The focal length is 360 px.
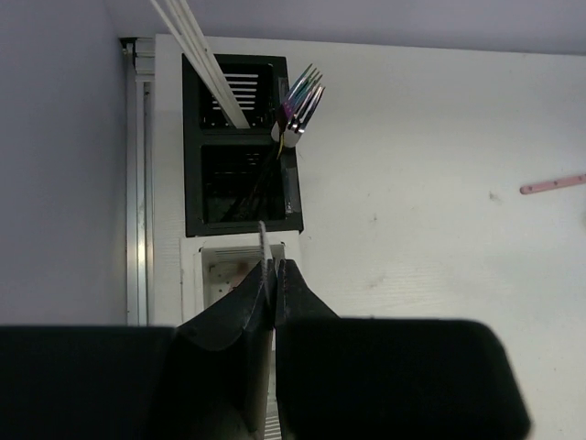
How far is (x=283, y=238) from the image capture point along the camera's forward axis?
32.7cm

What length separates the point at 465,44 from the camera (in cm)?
58.7

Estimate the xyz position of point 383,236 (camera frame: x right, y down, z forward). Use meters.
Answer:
(0.127, 0.015, 0.483)

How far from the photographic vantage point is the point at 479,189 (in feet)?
1.723

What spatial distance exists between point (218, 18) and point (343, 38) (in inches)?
7.53

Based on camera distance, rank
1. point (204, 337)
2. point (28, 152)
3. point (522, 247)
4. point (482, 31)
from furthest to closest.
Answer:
1. point (482, 31)
2. point (522, 247)
3. point (28, 152)
4. point (204, 337)

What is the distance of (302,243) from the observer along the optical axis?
46.4 cm

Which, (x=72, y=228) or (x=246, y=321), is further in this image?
(x=72, y=228)

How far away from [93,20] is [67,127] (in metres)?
0.170

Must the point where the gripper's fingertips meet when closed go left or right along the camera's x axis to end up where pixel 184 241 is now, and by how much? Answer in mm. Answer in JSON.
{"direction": "left", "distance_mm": 86}

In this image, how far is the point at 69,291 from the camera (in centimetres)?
29.4

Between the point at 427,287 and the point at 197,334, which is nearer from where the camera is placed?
the point at 197,334

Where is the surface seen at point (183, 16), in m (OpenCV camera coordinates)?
(-0.094, -0.187, 0.316)

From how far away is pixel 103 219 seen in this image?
0.388 metres

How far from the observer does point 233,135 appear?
343 millimetres

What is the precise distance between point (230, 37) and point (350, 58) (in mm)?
183

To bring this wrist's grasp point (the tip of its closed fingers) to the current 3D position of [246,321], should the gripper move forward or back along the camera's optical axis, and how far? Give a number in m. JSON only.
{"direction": "back", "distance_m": 0.068}

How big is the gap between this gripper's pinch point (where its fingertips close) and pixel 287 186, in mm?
198

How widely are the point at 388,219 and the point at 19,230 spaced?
0.406 m

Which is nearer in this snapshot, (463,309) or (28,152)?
(28,152)

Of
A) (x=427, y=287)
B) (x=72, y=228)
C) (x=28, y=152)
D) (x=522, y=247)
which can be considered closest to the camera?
(x=28, y=152)

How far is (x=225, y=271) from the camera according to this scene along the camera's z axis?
0.409 meters

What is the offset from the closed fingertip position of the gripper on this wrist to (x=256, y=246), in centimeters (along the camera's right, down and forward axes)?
(-2.4, 0.1, 17.3)

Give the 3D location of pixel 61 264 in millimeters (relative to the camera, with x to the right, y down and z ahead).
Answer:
(-182, 31, 284)

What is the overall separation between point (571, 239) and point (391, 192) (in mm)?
289

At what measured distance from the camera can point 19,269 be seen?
8.90 inches

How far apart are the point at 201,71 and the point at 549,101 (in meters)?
0.573
